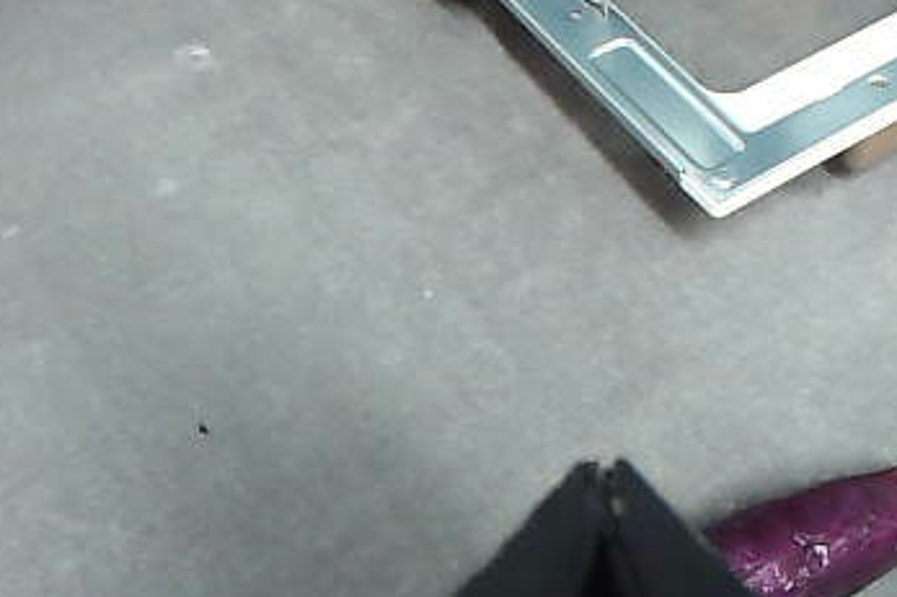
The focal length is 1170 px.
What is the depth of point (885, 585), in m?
0.35
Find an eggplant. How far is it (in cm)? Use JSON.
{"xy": [815, 546], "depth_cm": 32.3}
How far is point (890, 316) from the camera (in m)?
0.41
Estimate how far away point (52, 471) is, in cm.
36.5
